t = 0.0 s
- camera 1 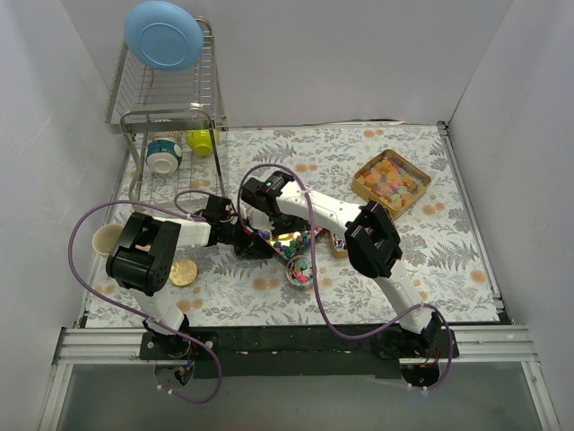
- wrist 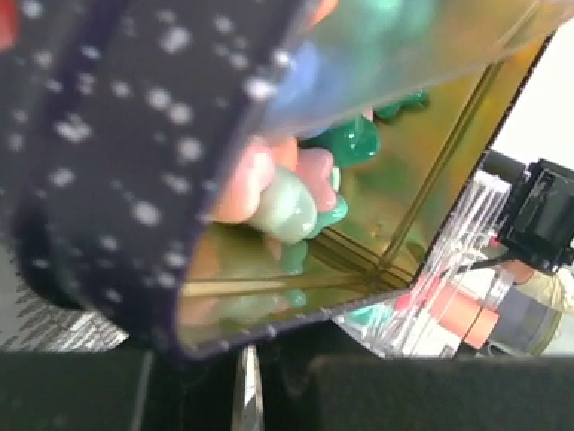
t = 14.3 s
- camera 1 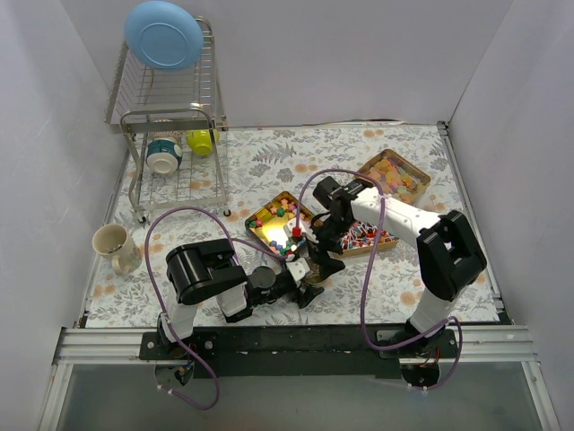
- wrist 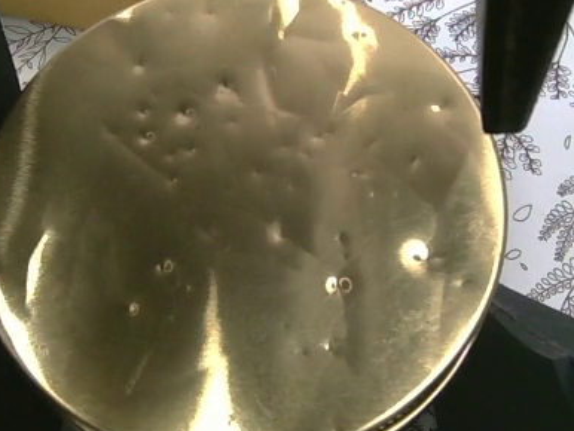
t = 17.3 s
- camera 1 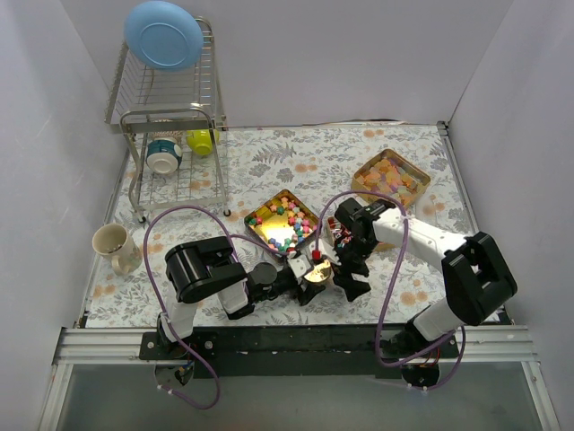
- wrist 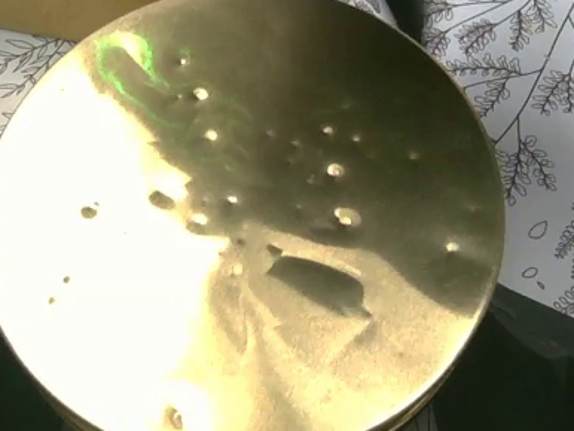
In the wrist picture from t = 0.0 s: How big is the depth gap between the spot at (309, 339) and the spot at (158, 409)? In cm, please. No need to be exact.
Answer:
The gap is 5 cm.
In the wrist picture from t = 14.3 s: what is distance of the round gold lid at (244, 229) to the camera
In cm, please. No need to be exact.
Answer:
That's 9 cm.
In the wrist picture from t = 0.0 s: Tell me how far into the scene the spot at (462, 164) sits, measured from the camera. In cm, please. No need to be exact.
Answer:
18 cm, roughly.
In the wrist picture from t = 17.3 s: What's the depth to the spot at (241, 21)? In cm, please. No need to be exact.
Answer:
10 cm from the camera.
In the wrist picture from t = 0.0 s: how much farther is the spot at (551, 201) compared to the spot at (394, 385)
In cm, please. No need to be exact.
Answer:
Roughly 46 cm.
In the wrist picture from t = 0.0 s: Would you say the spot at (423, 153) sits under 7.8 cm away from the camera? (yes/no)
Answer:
No
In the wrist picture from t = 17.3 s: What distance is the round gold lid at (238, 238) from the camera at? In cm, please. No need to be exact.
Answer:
Roughly 9 cm.
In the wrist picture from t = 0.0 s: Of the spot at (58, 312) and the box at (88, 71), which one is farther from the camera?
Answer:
The spot at (58, 312) is deeper.
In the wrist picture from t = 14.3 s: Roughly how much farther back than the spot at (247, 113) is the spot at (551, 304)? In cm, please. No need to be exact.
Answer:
It's 6 cm farther away.
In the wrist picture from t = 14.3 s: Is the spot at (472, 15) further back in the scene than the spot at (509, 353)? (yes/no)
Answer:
Yes
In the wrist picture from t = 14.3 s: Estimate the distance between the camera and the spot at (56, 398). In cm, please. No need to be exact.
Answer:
Depth: 8 cm.
